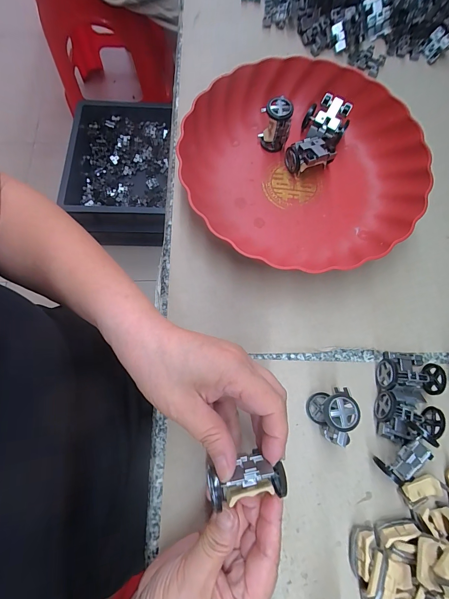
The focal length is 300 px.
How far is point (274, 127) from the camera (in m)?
0.322
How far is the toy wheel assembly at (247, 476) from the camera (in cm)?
19.4
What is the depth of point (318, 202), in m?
0.300
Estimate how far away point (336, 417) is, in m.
0.239
